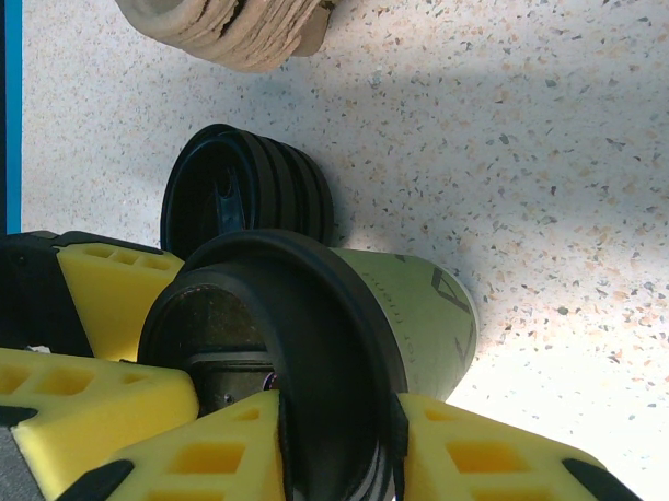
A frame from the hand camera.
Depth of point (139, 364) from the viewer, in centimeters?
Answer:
around 11.3 centimeters
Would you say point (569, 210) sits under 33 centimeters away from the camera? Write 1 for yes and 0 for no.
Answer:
1
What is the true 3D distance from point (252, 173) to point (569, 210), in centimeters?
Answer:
around 13.0 centimeters
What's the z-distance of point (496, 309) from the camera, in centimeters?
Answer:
around 18.4 centimeters
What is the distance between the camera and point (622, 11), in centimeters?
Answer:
around 15.4 centimeters
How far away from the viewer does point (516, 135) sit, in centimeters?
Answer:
around 17.7 centimeters
